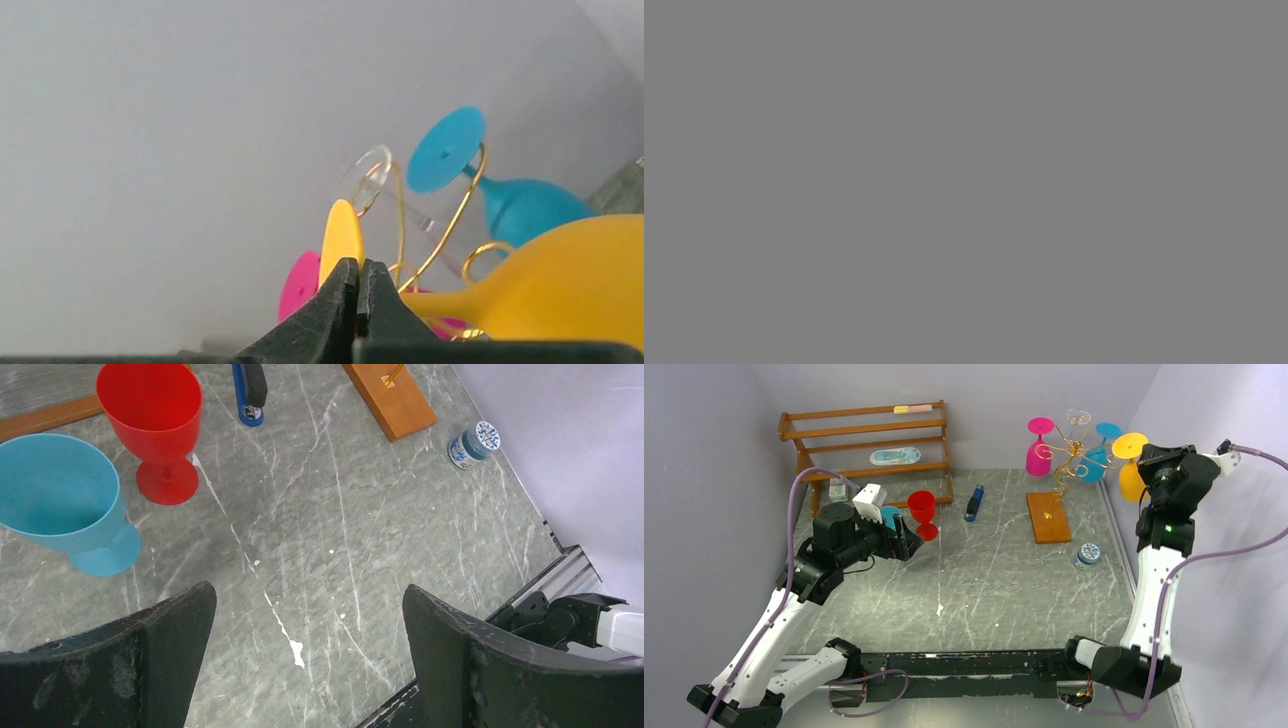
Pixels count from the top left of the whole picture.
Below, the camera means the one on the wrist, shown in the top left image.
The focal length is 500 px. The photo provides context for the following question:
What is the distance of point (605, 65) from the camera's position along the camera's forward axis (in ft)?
1.785

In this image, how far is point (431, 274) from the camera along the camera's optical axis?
689mm

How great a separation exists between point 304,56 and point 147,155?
200 millimetres

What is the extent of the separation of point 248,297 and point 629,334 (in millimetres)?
565

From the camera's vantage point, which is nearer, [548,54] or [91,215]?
[548,54]

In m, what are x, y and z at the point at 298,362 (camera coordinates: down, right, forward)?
(0.028, -0.003, 0.077)

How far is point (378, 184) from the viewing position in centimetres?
41.9

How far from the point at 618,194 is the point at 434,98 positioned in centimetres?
28.0

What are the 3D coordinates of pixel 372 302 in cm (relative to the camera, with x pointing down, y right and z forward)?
(2.6, 1.1, 10.7)

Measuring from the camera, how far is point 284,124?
555 mm

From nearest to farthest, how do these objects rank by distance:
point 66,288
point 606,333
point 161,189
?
point 606,333
point 161,189
point 66,288

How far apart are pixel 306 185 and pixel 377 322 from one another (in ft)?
1.647

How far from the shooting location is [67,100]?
0.527 m

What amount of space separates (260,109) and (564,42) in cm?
34.0

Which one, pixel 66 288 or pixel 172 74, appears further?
pixel 66 288

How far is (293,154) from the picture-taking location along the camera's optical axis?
572 millimetres

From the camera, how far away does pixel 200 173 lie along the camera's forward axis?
0.577m

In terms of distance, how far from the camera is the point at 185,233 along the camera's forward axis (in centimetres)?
61.5

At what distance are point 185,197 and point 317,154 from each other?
15.8 cm

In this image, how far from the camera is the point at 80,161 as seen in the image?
22.00 inches

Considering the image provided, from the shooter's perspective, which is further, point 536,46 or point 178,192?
point 178,192

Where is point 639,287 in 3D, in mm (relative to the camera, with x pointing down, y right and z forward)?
(37, 111, 160)

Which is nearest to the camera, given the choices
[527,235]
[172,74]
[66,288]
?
[527,235]
